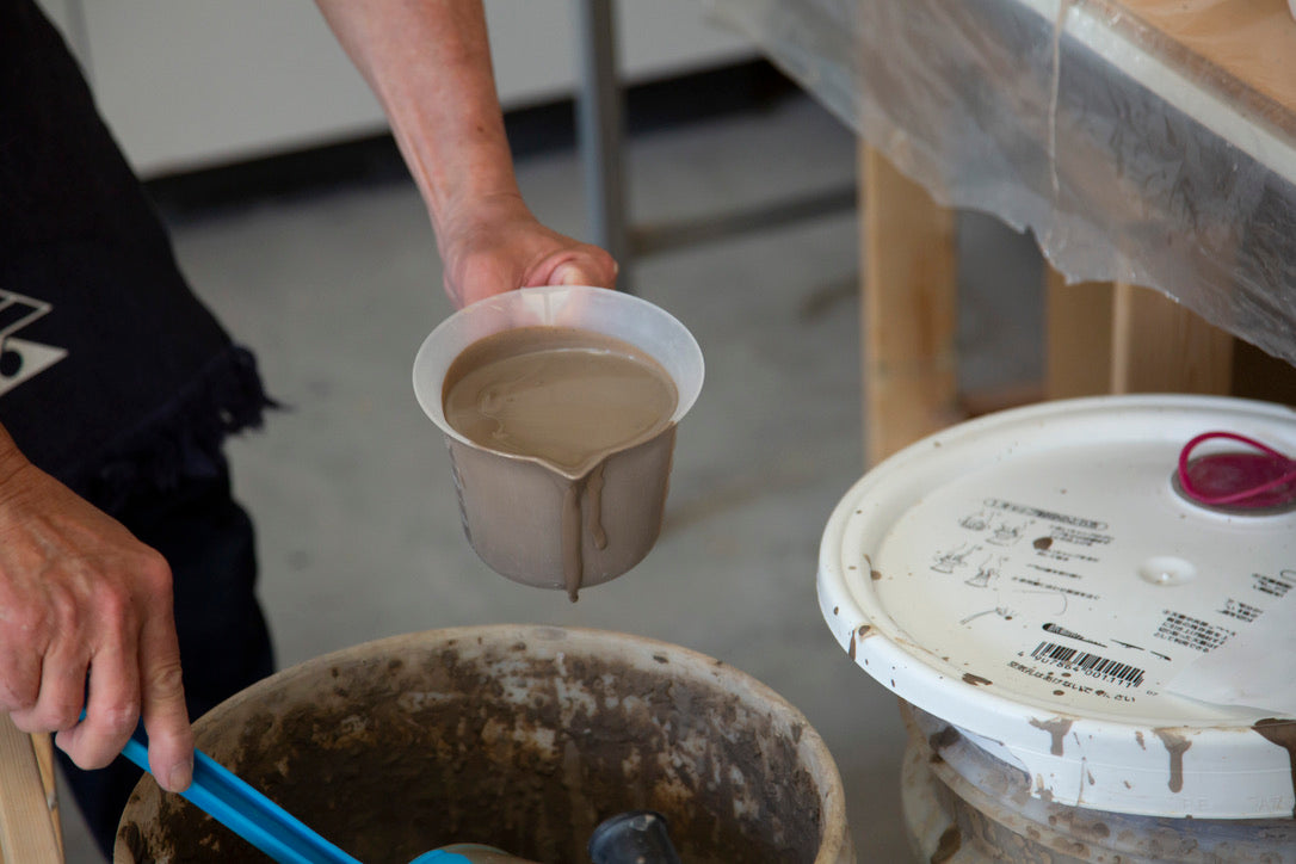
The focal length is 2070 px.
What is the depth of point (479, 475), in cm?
150.7
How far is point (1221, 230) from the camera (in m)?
1.618
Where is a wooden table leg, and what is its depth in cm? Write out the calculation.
Position in the image: (906, 312)
Edges: (875, 150), (908, 443)
Apparent span = √((908 - 875)² + (443 - 150)²) = 295 px
Actual span ≈ 38.0 cm
Distance = focal length · actual span / apparent span = 2070 · 38.0 / 295 = 266.6 cm
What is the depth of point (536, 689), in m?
1.726
